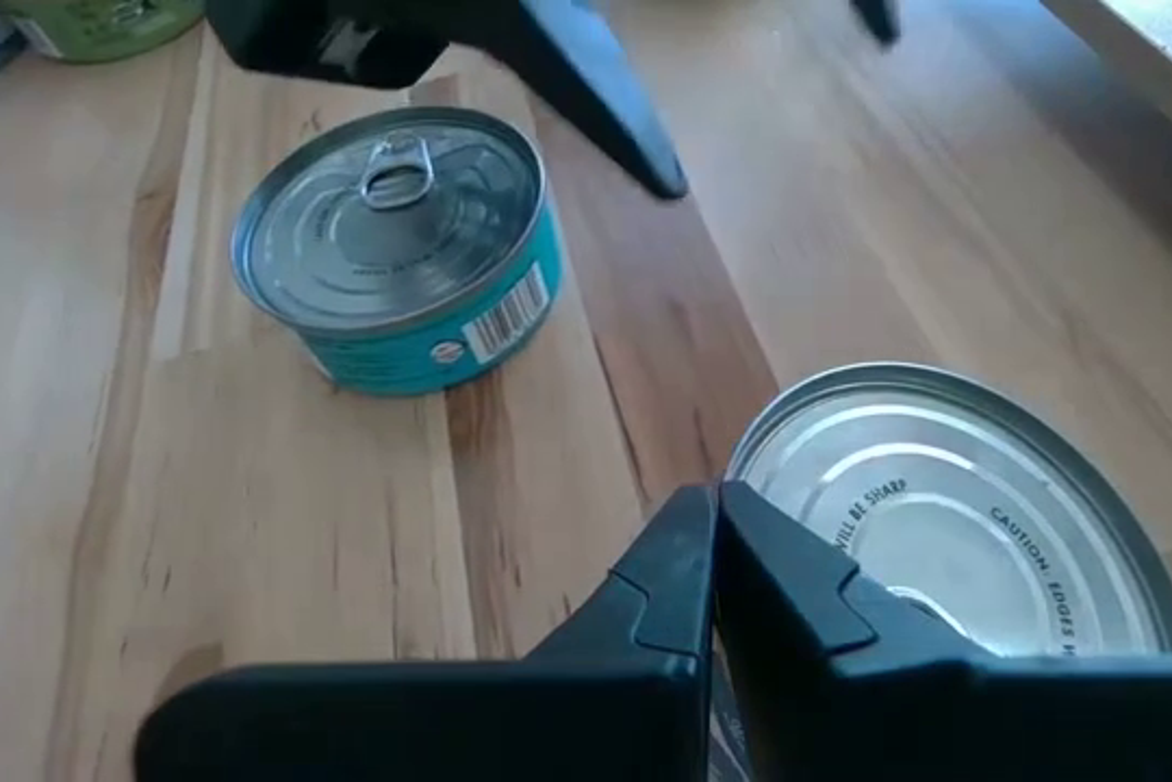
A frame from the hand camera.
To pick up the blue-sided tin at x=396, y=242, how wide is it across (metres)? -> Probably around 0.080 m.
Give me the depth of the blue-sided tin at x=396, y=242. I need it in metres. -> About 0.185 m.
